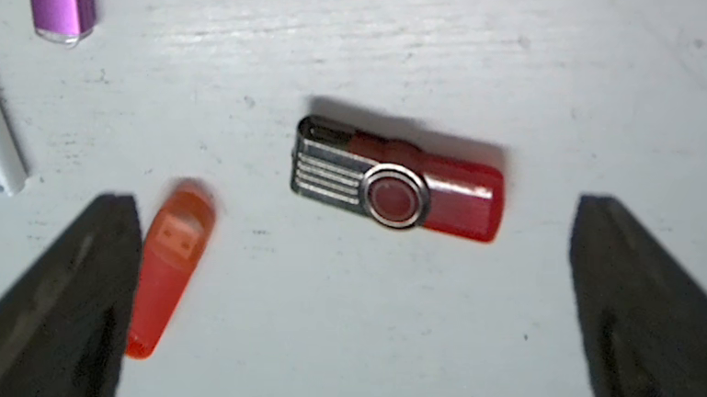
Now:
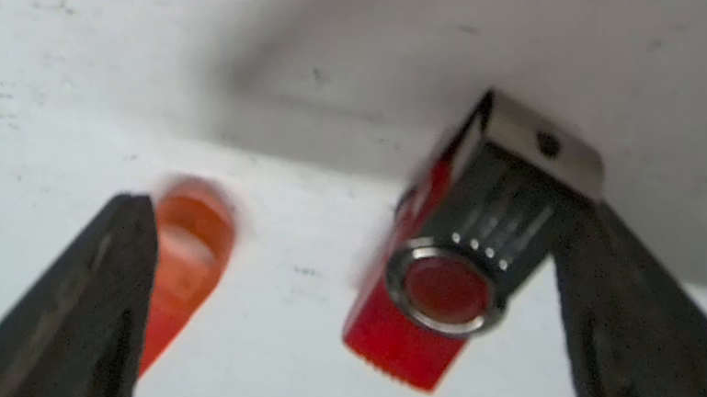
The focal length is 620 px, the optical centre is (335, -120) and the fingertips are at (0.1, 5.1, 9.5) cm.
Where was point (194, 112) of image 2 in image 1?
[182, 135]
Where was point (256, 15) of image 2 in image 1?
[209, 69]
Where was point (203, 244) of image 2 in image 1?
[197, 222]
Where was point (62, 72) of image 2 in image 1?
[104, 121]
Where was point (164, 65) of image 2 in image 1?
[162, 108]
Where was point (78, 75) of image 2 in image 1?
[114, 122]
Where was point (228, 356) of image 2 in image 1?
[220, 308]
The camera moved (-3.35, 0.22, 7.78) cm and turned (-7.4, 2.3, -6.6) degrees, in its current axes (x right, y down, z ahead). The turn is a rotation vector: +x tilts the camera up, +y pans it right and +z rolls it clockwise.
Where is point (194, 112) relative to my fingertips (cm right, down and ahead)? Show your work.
Same point in image 1: (182, 135)
Lens distortion: small, but non-square pixels can throw off triangulation
Estimated depth ~ 10.6 cm
Right of the camera ~ -2.4 cm
Down from the camera ~ 3.7 cm
From the fingertips = (right, down, depth) - fingertips = (-2.4, 3.7, 10.6) - (0.1, 5.1, 9.5) = (-2.5, -1.4, 1.1) cm
If I closed now, would that point be between the fingertips? no
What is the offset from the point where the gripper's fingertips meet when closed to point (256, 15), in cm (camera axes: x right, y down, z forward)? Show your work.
Same point in image 1: (209, 69)
Lens distortion: small
Without the rotation = (209, 69) rotated by (7.4, -2.3, 6.6) degrees = (171, -31)
Parallax in x = 171 - 256 = -85 px
Pixels from centre = 171 - 335 = -164 px
Depth = (focal length * move right - pixels from centre * move ahead) / parallax = (620 * (-3.35) - (-164) * 7.78) / (-85) = (-2077 - (-1275.92)) / (-85) = -801.08 / (-85) = 9.4 cm
Right of the camera = (x - centre x) * depth / focal length = (256 - 335) * 9.4 / 620 = -1.2 cm
Down from the camera = (y - centre y) * depth / focal length = (15 - (-120)) * 9.4 / 620 = 2.0 cm
From the fingertips = (right, down, depth) - fingertips = (-1.2, 2.0, 9.4) - (0.1, 5.1, 9.5) = (-1.3, -3.1, -0.1) cm
If I closed now, would that point be between the fingertips? no
